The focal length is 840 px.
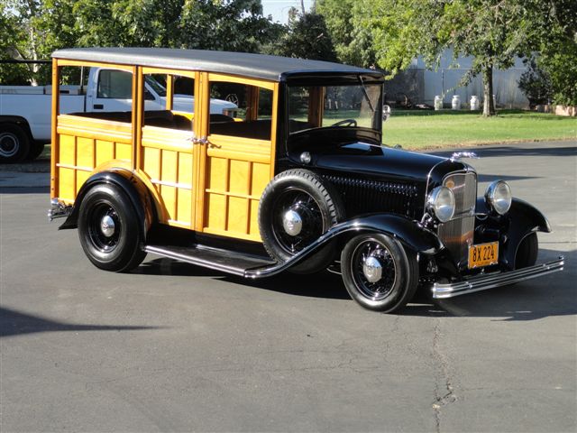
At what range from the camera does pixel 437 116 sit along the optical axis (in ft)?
125

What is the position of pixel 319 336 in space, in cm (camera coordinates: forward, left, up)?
(618, -23, -88)

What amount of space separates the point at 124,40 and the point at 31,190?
7741mm

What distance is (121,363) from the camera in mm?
5547

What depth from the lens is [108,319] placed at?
6570 mm

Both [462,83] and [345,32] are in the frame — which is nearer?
[462,83]

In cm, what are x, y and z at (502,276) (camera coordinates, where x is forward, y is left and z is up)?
(673, -172, -48)

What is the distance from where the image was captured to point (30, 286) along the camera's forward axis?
25.0 feet

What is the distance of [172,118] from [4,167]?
953 centimetres

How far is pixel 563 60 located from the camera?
122 feet

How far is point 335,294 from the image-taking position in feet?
24.2

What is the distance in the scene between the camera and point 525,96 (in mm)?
45938

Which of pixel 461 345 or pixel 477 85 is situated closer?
pixel 461 345

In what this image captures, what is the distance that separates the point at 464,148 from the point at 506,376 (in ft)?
58.4

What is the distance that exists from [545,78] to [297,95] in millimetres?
38438

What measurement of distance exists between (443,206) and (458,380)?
1.79 metres

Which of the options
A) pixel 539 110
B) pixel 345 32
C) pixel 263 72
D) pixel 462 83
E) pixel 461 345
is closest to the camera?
pixel 461 345

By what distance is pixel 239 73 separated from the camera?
7.42 metres

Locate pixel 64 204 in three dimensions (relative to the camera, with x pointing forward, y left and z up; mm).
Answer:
(8844, 2363, 128)

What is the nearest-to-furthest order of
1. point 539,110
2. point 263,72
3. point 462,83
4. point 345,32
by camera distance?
point 263,72, point 462,83, point 539,110, point 345,32

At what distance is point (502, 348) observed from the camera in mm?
5867

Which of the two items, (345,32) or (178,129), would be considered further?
(345,32)

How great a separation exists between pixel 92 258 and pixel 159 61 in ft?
6.67
